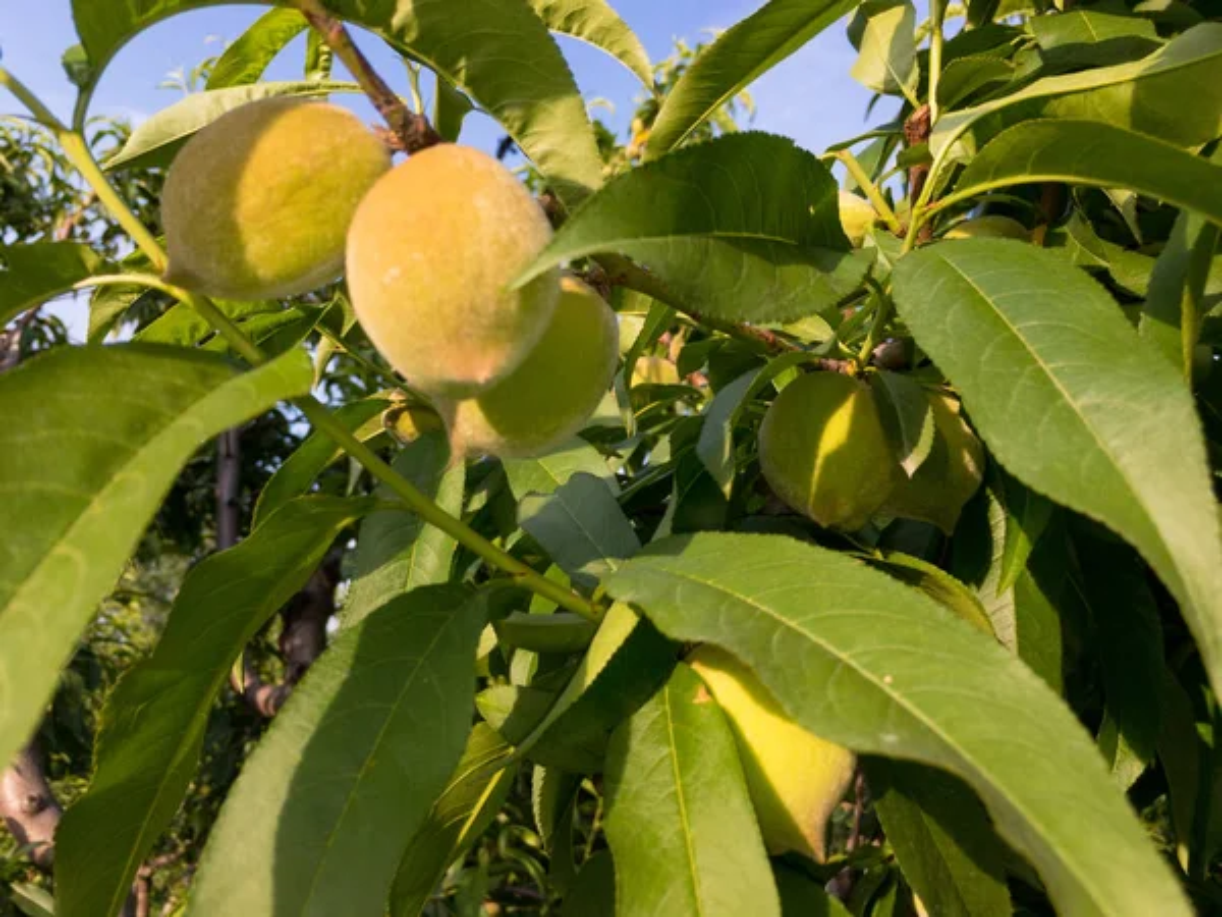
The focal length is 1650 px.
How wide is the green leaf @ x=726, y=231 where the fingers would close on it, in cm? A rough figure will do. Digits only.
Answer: 4
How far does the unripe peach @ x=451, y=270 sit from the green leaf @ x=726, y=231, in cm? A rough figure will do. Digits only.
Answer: 7
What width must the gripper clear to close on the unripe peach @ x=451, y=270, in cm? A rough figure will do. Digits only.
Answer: 4
